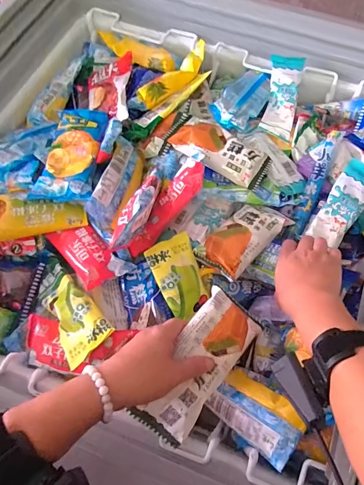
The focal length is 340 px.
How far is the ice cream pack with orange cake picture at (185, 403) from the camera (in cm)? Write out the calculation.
Opposite edges: (239, 305), (152, 429)
True size ~ 17.8 cm
Size in the image = sqrt((239 - 152)**2 + (429 - 305)**2) = 151 px
Distance from the camera = focal length * true size / size in the image = 340 * 17.8 / 151 = 40.1 cm
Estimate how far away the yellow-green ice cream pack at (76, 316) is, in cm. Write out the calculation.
Opposite edges: (49, 295), (93, 351)
True size ~ 9.7 cm
Size in the image = sqrt((93 - 49)**2 + (351 - 295)**2) = 71 px
Distance from the camera = focal length * true size / size in the image = 340 * 9.7 / 71 = 46.5 cm
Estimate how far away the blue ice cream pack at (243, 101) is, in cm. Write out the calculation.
Opposite edges: (268, 75), (221, 126)
True size ~ 12.9 cm
Size in the image = sqrt((268 - 221)**2 + (126 - 75)**2) = 69 px
Distance from the camera = focal length * true size / size in the image = 340 * 12.9 / 69 = 63.6 cm
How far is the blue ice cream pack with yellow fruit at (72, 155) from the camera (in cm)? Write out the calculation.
Opposite edges: (81, 109), (58, 202)
True size ~ 15.7 cm
Size in the image = sqrt((81 - 58)**2 + (202 - 109)**2) = 96 px
Distance from the camera = focal length * true size / size in the image = 340 * 15.7 / 96 = 55.6 cm
